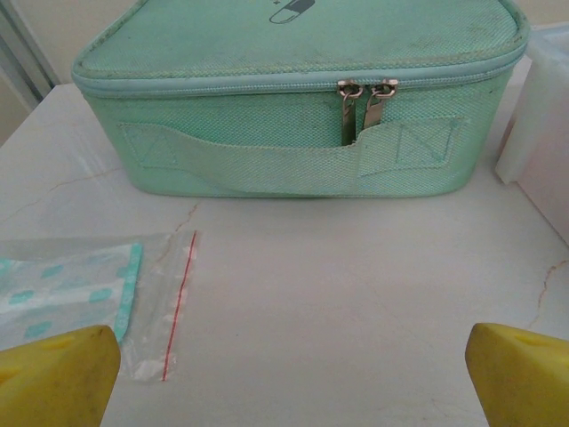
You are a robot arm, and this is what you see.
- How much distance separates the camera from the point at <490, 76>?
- That's 164 mm.
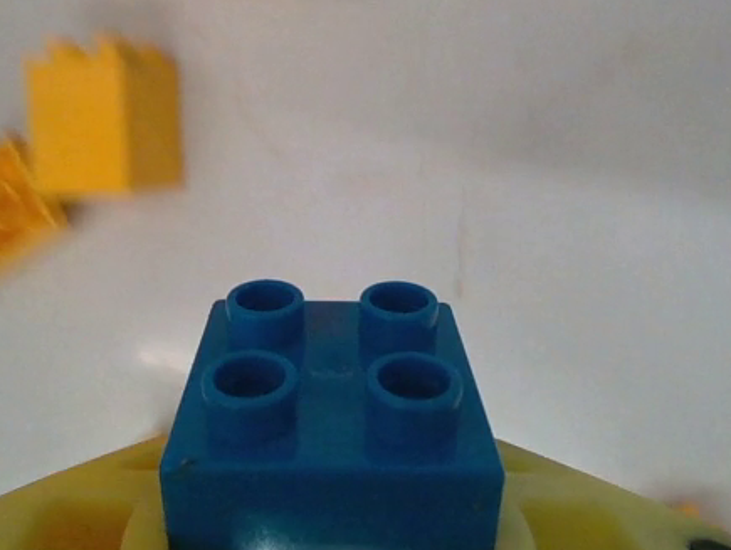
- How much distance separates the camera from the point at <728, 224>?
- That's 169 mm.
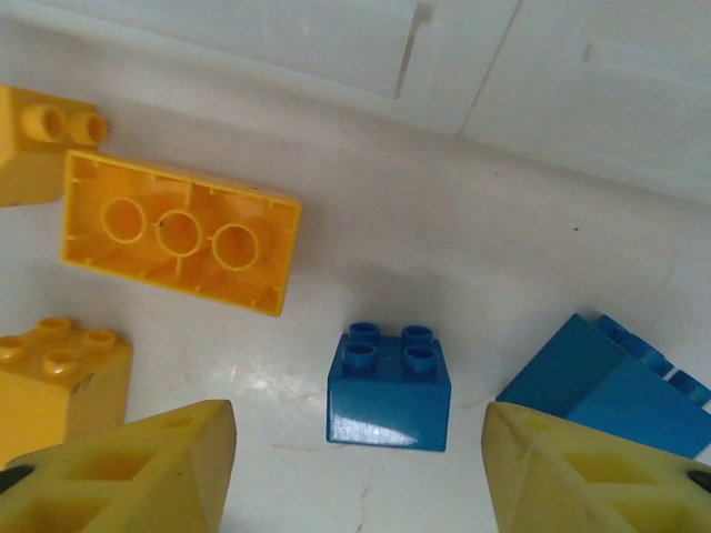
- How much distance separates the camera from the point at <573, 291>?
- That's 132 mm.
